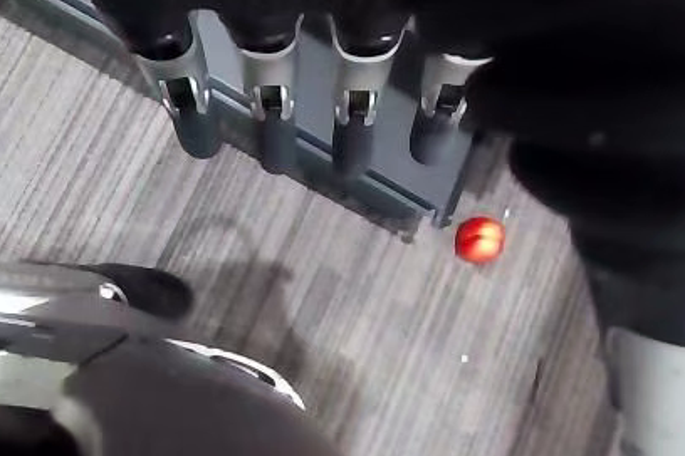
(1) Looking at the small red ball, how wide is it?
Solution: about 6.1 centimetres
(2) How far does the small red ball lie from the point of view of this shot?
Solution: about 65.7 centimetres
